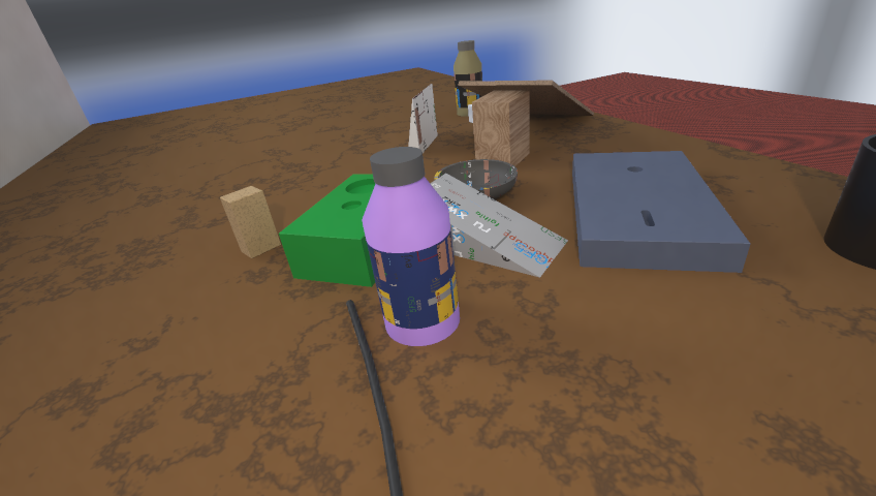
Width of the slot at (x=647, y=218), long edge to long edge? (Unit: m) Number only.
0.007
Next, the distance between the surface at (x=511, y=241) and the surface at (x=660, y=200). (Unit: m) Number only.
0.134
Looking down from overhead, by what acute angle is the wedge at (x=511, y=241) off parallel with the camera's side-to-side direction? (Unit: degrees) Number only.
34
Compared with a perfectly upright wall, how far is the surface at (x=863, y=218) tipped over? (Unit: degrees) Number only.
0
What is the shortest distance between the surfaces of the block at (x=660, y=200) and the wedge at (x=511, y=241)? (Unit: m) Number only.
0.008
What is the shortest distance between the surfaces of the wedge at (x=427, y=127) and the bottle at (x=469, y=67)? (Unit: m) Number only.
0.117
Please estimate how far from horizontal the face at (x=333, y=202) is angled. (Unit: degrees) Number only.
0
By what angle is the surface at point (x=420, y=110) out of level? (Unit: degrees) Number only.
90
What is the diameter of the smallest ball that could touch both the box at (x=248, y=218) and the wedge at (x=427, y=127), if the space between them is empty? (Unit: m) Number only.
0.254
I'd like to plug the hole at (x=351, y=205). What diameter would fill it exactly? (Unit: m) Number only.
0.018
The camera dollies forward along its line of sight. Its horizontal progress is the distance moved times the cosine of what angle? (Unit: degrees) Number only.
30
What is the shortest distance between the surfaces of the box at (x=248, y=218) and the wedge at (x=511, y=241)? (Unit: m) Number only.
0.137
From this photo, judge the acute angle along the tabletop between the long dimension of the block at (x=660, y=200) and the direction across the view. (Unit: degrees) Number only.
77
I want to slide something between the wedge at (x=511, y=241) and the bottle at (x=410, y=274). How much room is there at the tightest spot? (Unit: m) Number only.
0.056
